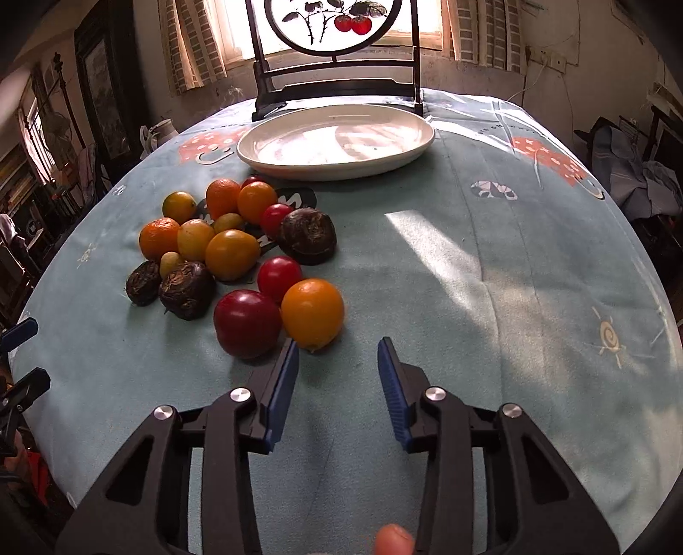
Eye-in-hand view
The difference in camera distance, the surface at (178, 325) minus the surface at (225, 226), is -41 millimetres.
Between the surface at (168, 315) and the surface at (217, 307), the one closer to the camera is the surface at (217, 307).
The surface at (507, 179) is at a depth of 228 millimetres.
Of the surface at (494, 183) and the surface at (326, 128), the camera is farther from the surface at (326, 128).
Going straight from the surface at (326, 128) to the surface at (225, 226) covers 260 millimetres.
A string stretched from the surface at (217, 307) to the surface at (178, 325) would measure 61 millimetres.
